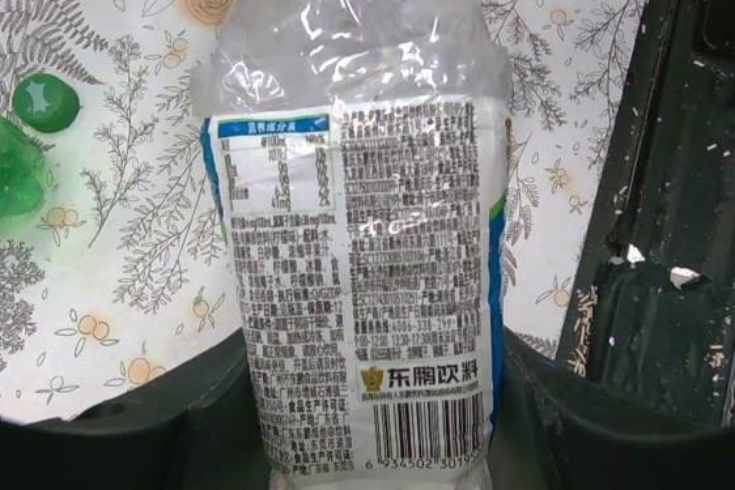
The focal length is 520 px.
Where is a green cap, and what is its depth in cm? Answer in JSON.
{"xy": [46, 102], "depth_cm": 26.7}
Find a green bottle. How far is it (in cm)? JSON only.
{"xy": [11, 160], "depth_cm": 24.3}
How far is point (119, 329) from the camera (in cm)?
25.9
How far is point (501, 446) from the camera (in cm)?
10.6
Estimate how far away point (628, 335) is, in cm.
26.3
